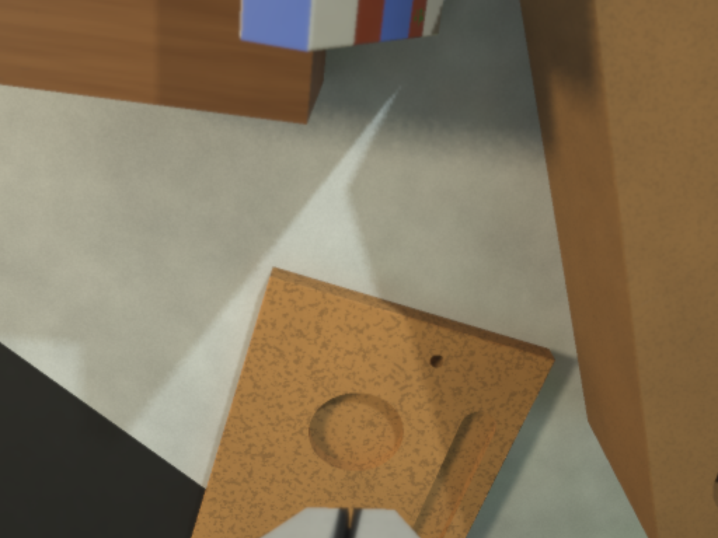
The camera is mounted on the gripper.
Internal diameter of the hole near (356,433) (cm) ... 3.8
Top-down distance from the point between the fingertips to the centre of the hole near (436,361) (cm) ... 5.9
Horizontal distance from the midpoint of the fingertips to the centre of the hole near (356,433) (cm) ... 8.3
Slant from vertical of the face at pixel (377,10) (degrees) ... 17
